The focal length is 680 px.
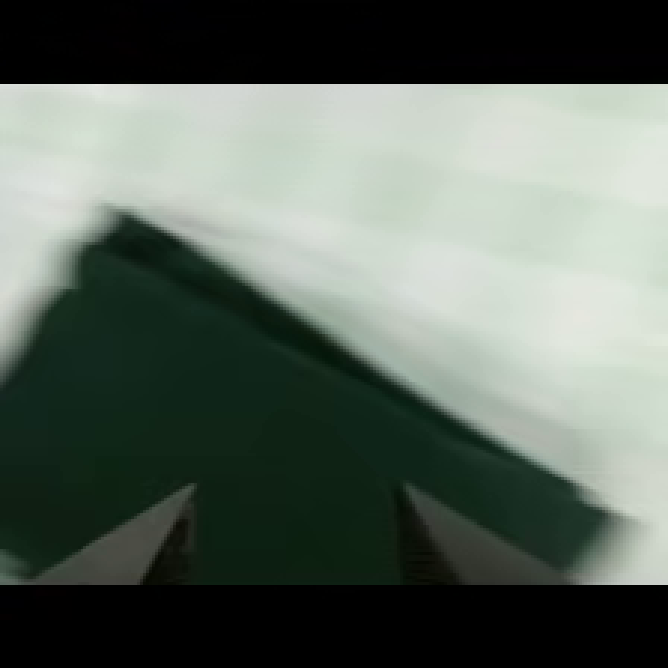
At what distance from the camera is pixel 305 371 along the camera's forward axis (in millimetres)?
361

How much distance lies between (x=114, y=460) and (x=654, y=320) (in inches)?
11.15

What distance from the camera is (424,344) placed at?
0.350 meters

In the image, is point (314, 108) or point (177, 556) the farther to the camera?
point (314, 108)

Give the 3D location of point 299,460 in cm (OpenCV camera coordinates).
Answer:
(0.5, 4.6, 35.6)

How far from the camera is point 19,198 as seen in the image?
1.371ft

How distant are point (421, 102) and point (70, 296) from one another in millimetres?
224

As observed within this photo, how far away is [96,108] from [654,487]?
1.210 feet

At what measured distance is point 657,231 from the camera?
32.7cm

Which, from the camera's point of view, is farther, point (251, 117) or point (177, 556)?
point (251, 117)

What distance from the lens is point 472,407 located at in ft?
1.121

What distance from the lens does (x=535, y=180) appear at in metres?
0.343

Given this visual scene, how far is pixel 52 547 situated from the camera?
14.75 inches

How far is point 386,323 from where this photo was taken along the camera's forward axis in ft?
1.166

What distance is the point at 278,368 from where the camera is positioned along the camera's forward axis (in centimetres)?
36.4

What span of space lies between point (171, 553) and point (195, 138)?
0.292 meters

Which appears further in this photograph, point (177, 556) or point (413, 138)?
point (413, 138)

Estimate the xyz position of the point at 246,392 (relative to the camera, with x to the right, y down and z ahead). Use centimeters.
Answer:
(-2.3, 1.1, 36.6)

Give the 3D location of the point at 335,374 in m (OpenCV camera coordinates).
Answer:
(0.024, 0.001, 0.358)

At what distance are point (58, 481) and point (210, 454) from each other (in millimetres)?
89

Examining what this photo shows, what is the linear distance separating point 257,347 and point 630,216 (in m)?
0.195
